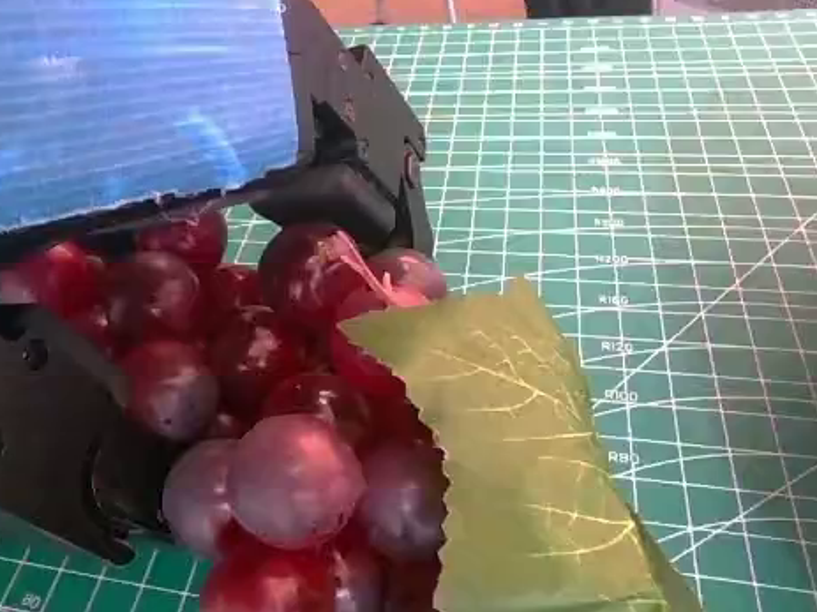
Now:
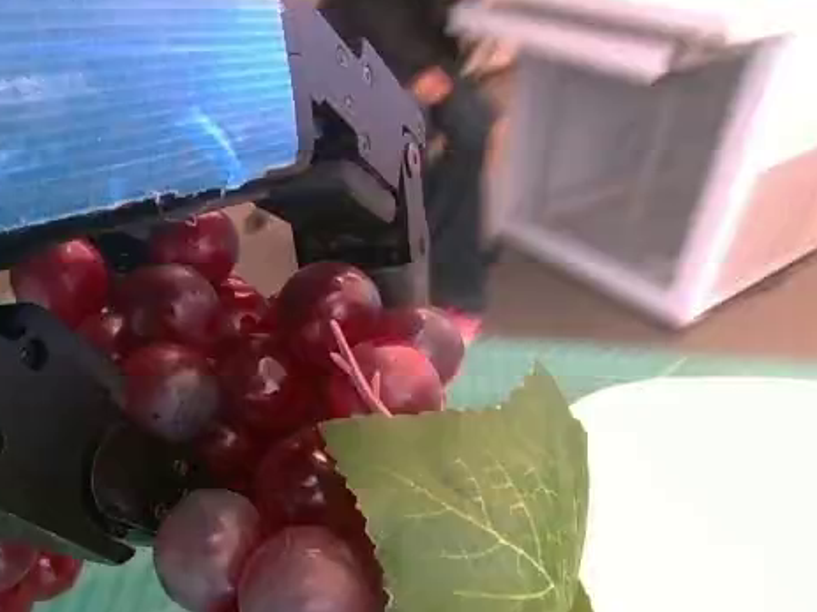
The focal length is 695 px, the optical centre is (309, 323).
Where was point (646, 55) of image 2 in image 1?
out of view
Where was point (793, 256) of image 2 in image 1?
out of view
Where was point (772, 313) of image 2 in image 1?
out of view
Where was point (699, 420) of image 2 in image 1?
out of view
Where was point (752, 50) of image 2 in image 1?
out of view
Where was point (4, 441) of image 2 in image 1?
on the gripper
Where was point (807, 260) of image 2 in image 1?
out of view
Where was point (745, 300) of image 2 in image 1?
out of view
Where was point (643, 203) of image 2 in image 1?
out of view
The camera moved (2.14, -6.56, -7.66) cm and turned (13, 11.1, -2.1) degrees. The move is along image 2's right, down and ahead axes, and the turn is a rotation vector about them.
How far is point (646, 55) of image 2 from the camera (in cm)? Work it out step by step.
Same point in image 1: out of view, so can't triangulate
Depth: about 133.2 cm
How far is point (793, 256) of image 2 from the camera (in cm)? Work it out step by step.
Same point in image 1: out of view, so can't triangulate
Depth: about 200.2 cm
